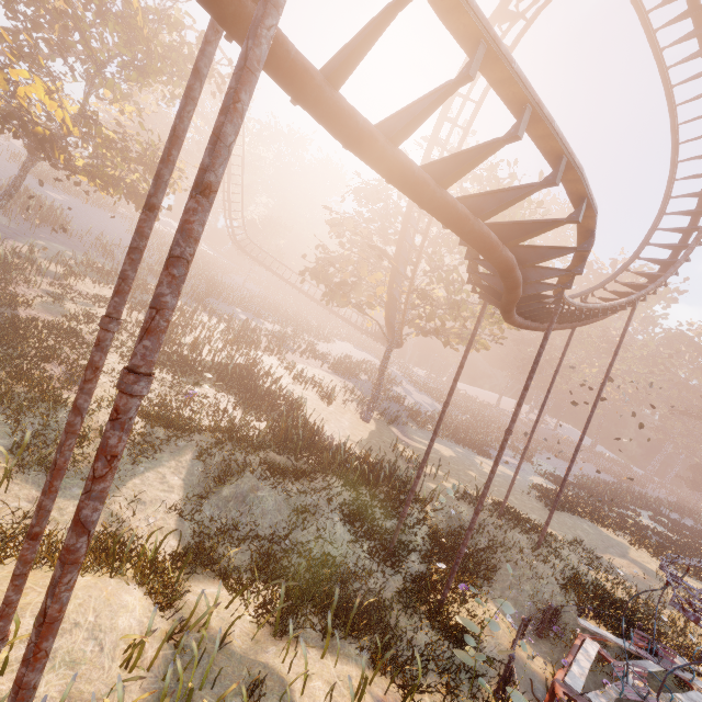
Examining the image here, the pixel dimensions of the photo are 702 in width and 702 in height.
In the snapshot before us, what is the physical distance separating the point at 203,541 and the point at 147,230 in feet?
28.5

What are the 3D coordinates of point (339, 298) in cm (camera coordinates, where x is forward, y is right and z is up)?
(2536, -83, 376)

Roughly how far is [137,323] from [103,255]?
11.6 metres

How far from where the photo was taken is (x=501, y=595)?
1277cm

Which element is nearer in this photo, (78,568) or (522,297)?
(78,568)

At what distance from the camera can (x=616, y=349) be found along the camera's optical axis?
15211 millimetres

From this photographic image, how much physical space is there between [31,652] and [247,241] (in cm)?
5804

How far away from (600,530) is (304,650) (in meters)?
23.5

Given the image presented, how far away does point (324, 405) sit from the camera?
24328 mm

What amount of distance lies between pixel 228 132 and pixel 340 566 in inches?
461

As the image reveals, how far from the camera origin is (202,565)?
29.2 ft

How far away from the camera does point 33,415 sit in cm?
1002

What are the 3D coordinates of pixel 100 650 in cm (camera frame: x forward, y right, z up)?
(579, -414, -495)

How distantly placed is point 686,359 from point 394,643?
8810cm

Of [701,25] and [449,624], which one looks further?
[701,25]

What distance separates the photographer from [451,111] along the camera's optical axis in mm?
24328

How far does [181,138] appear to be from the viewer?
12.9 feet

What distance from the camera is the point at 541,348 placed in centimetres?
1038

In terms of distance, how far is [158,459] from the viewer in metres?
11.5

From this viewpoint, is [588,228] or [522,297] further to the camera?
[522,297]

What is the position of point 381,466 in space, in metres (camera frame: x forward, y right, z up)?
(15.61, 1.34, -5.15)

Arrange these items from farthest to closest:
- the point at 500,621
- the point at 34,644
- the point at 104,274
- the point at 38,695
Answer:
the point at 104,274 → the point at 500,621 → the point at 38,695 → the point at 34,644

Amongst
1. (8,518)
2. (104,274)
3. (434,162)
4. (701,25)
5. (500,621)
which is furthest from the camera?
(104,274)
